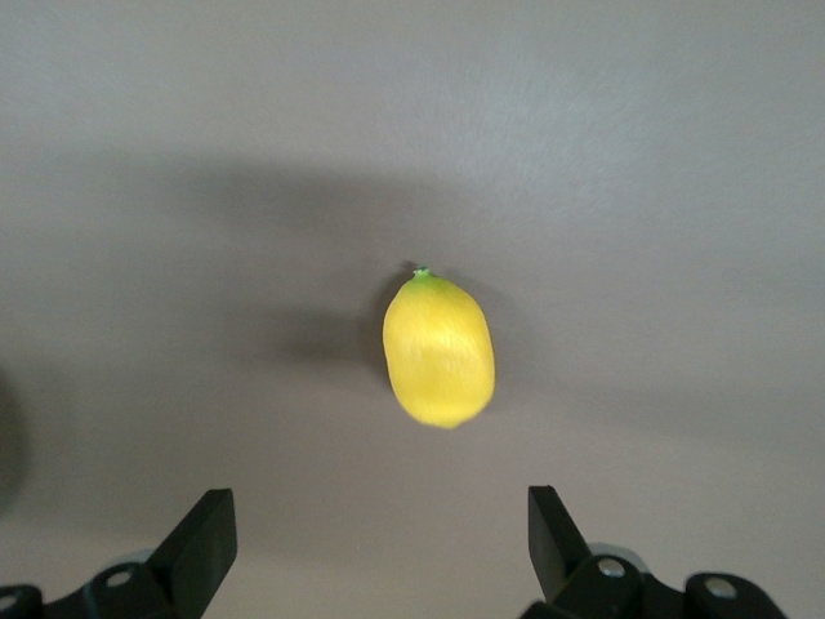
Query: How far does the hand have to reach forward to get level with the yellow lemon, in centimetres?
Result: 10.2
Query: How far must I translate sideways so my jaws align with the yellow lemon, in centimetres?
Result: 2.3 to the right
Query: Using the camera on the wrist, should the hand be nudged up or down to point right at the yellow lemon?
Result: up
